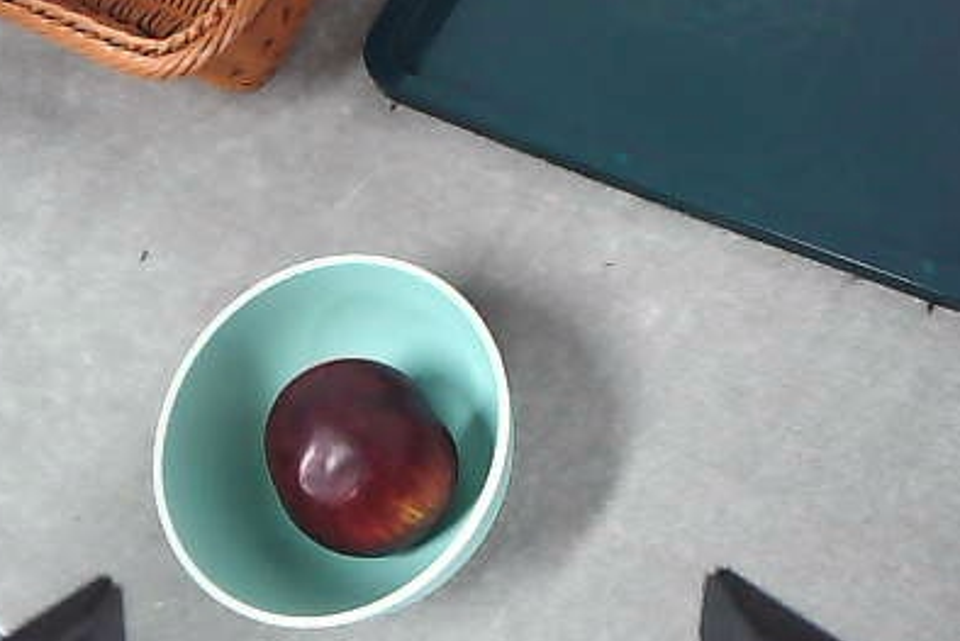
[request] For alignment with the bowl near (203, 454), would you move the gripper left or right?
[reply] It's left for the bowl near (203, 454).
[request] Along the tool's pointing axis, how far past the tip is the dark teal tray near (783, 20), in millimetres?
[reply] It's 305 millimetres.
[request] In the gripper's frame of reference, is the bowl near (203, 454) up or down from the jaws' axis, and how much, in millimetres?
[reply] Move 101 millimetres down.
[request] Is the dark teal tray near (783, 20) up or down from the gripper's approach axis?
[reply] It's up.
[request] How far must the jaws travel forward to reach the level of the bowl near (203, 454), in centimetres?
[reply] 23.6 centimetres from the fingertips.
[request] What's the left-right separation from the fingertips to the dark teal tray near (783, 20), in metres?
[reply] I'd say 0.132 metres right.
